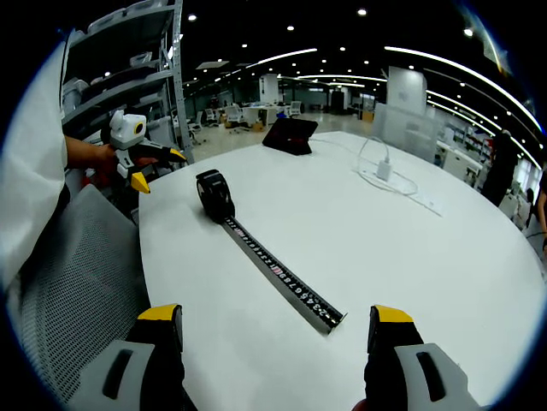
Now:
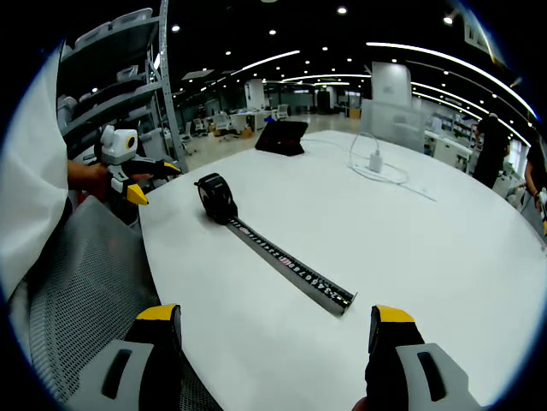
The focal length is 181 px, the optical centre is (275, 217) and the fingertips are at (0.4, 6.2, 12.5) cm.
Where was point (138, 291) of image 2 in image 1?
[129, 284]
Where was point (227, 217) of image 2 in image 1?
[223, 217]
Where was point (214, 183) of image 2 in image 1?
[213, 180]
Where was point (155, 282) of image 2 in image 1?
[145, 277]
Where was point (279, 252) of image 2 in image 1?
[271, 259]
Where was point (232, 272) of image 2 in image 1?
[223, 275]
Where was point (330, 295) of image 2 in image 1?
[318, 313]
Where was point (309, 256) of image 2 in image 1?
[301, 265]
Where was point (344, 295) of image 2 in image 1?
[333, 313]
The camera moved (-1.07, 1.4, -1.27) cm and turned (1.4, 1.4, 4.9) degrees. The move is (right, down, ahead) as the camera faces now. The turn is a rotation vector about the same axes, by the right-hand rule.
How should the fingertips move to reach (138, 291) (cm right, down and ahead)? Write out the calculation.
Match in image 1: (129, 284)
Lens distortion: too large to triangulate
Estimated depth ≈ 21.5 cm
Right of the camera ≈ -22.3 cm
Down from the camera ≈ 12.0 cm
From the fingertips = (right, down, depth) - fingertips = (-22.3, 12.0, 21.5) - (0.4, 6.2, 12.5) = (-22.7, 5.8, 9.0) cm
Between the fingers? no
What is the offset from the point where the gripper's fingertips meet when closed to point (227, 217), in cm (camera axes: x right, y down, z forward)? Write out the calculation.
Match in image 1: (223, 217)
Lens distortion: small
With the camera's turn undone = (223, 217) rotated by (-1.4, -1.4, -4.9) degrees = (219, 226)
Parallax in y = 226 - 217 = 9 px, too small to triangulate
Estimated depth ≈ 32.2 cm
Right of the camera ≈ -8.7 cm
Down from the camera ≈ 0.0 cm
From the fingertips = (right, down, depth) - fingertips = (-8.7, 0.0, 32.2) - (0.4, 6.2, 12.5) = (-9.1, -6.2, 19.7) cm
Between the fingers? no
